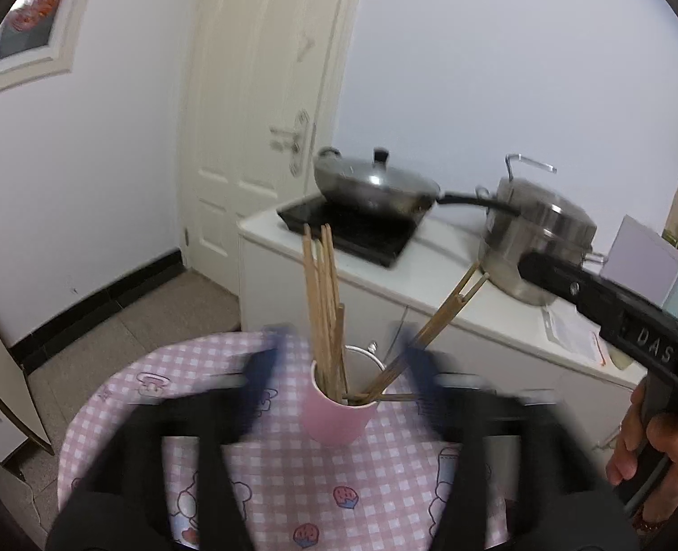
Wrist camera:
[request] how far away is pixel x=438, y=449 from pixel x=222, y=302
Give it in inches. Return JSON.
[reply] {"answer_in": 55.5}
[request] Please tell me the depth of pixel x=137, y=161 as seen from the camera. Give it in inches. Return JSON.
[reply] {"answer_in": 42.9}
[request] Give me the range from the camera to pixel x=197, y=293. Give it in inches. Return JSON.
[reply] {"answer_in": 58.2}
